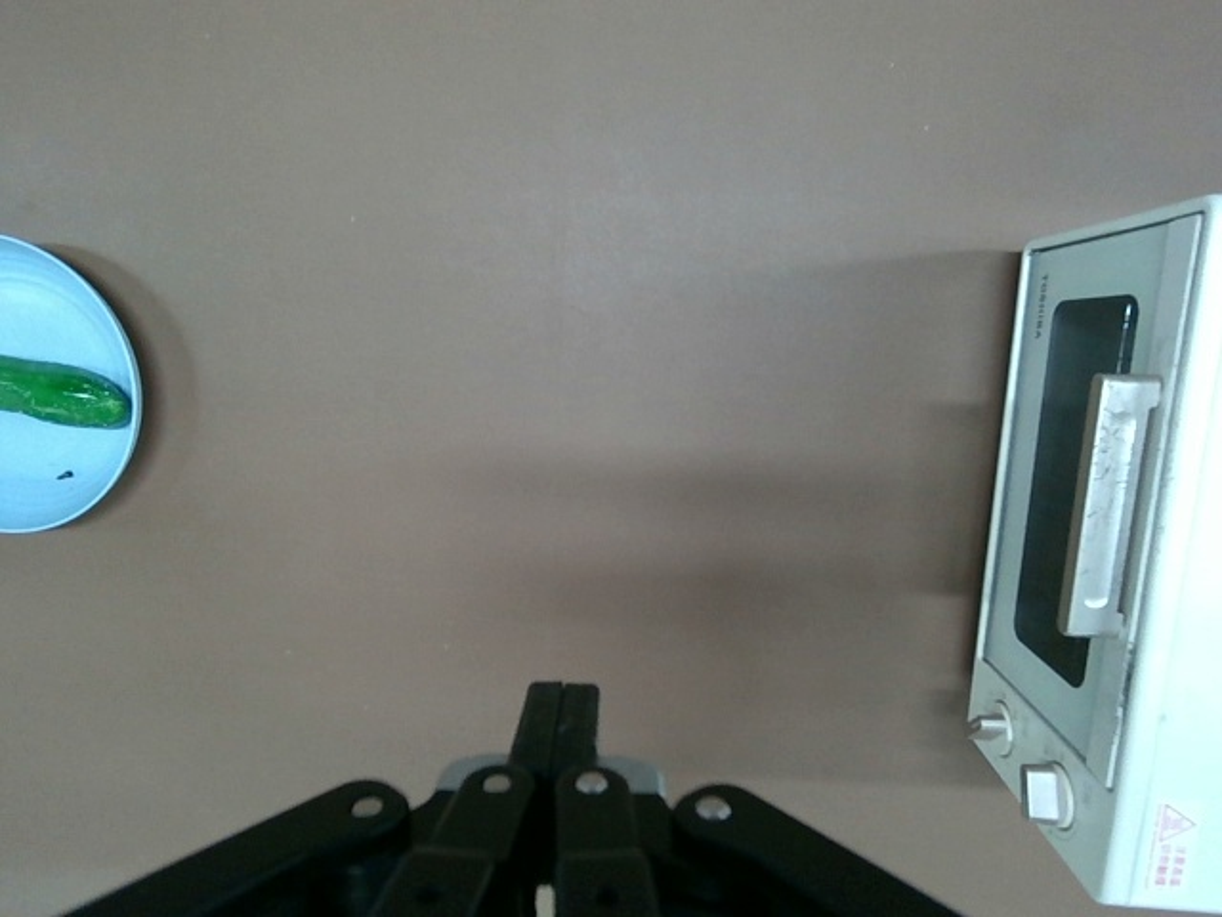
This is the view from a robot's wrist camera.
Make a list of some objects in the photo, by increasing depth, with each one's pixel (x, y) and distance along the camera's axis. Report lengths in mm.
white toaster oven: [1096, 677], 401 mm
green cucumber: [60, 394], 554 mm
light blue plate: [50, 474], 593 mm

